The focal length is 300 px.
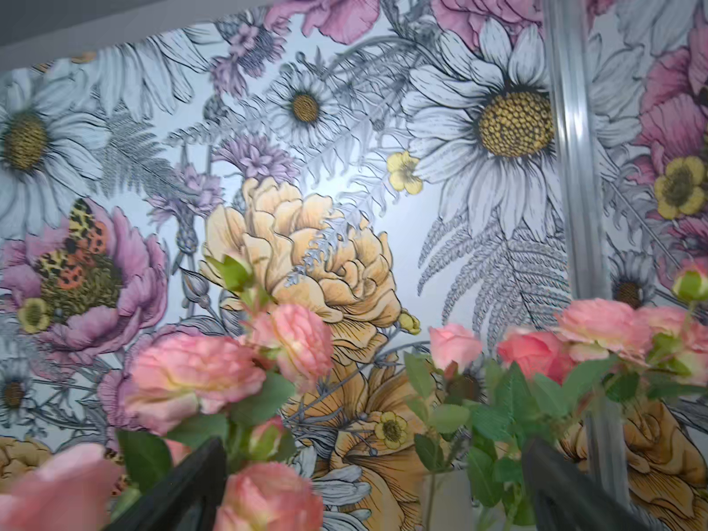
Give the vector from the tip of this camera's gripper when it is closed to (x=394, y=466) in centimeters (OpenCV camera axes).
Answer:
(6.8, 28.4, 42.6)

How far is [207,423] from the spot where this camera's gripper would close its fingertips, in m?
0.137

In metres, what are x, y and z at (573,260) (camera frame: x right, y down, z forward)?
(0.348, -0.007, 0.449)

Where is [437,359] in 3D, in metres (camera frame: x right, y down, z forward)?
(0.096, 0.100, 0.327)

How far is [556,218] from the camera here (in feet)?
1.517

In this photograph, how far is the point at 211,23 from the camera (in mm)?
497

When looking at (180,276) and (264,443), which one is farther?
(180,276)

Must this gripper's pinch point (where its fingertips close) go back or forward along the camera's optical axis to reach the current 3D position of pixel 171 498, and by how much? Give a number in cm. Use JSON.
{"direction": "back", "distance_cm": 2.4}

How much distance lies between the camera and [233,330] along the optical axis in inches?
20.88

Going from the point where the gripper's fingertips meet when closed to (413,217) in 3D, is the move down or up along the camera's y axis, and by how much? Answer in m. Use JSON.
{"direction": "up", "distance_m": 0.126}

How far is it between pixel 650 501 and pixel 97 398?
2.997 feet

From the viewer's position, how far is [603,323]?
9.35 inches

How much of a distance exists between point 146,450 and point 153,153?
49.0 cm

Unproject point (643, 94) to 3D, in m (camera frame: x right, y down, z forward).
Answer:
(0.337, -0.185, 0.332)

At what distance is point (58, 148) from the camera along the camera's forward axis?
53.0 centimetres

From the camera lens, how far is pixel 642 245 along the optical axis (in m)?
0.352

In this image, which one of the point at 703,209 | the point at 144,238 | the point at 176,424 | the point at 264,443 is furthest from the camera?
the point at 144,238

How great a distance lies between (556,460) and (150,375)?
192 millimetres

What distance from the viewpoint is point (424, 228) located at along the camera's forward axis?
0.488 m

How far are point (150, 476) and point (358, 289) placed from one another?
0.367 meters

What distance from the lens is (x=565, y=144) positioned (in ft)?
1.431

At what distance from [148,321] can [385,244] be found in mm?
434

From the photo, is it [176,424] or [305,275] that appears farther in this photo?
[305,275]

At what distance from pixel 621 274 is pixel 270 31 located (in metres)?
0.624

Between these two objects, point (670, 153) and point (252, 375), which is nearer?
point (252, 375)

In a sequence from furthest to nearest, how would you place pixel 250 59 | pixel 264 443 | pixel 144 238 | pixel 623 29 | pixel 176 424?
pixel 144 238, pixel 250 59, pixel 623 29, pixel 264 443, pixel 176 424

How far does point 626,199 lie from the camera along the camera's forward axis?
1.215 ft
